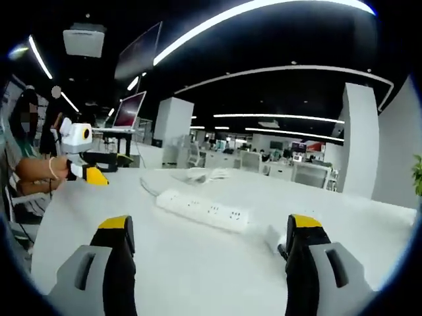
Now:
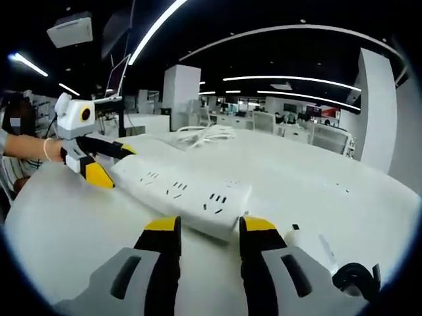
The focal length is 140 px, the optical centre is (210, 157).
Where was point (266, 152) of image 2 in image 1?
[255, 189]
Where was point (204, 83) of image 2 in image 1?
[195, 118]
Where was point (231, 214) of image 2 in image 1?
[244, 220]
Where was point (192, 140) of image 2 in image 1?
[199, 179]
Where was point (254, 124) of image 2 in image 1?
[241, 163]
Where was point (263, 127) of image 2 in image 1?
[250, 165]
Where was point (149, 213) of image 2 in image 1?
[197, 224]
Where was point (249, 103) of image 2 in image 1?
[236, 140]
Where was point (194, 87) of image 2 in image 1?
[186, 122]
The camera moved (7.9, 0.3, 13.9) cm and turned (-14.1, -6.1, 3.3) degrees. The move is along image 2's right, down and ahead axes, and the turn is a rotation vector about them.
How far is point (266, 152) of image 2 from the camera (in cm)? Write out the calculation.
In image 1: (255, 189)
Lens distortion: small
With the camera's turn undone = (255, 189) rotated by (14.1, 6.1, -3.3) degrees = (272, 151)
Parallax in x = 272 - 266 = 6 px, too small to triangulate
Estimated depth: about 41.9 cm
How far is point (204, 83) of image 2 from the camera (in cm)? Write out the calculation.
In image 1: (195, 118)
Lens distortion: too large to triangulate
Estimated depth: about 505.9 cm
